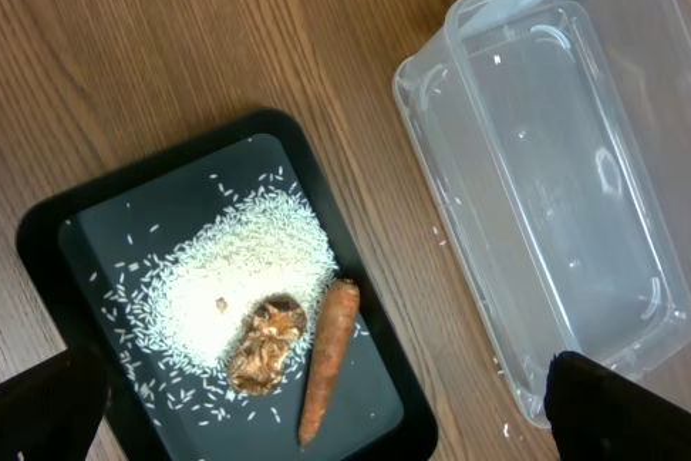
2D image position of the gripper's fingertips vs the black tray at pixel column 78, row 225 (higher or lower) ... Lower.
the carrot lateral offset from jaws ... 9 mm to the right.
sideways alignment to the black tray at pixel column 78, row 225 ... 168 mm to the left.
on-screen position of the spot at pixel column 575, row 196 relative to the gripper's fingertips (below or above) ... Above.
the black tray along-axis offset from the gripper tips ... 202 mm.
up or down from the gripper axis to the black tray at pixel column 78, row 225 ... Down.
